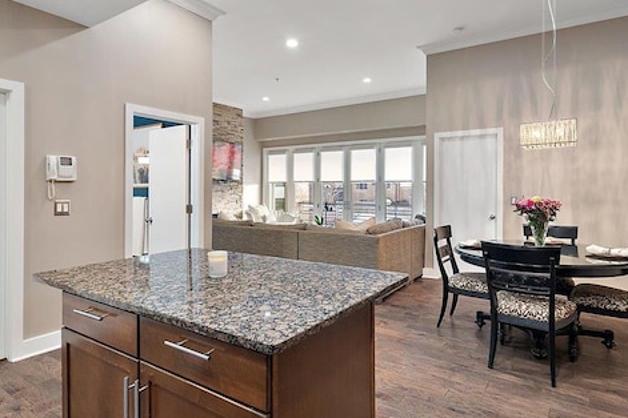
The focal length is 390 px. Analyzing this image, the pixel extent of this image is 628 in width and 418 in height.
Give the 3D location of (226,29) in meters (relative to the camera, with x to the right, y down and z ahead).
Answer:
(-1.06, -2.16, 4.56)

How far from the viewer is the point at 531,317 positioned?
2.60 m

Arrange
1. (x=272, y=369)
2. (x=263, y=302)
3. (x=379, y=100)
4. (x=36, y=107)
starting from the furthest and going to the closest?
1. (x=379, y=100)
2. (x=36, y=107)
3. (x=263, y=302)
4. (x=272, y=369)

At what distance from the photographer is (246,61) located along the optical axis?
18.9ft

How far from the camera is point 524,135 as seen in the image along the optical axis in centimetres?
353

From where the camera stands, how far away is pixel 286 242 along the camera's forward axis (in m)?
5.03

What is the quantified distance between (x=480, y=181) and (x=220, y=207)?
5.37 metres

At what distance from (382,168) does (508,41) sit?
3.98 metres

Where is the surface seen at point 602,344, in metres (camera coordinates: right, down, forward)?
(2.32, 1.08, 3.20)

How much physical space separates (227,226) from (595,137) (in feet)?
15.3

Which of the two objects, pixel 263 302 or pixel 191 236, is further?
pixel 191 236

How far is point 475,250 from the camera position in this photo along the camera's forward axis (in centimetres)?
331

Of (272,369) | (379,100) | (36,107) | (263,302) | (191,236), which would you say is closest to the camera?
(272,369)

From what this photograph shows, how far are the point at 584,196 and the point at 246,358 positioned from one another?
4.62 metres

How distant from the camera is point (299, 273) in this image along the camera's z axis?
182 cm

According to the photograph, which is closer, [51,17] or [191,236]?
[51,17]

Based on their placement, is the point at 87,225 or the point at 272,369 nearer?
the point at 272,369

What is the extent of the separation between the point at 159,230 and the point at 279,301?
3.40m

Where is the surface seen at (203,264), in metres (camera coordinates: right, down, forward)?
(-0.57, 0.28, 2.03)

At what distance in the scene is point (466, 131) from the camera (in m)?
5.03

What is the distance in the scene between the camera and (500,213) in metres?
4.87

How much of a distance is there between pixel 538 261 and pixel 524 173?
2.56m

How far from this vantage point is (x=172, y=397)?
130 cm
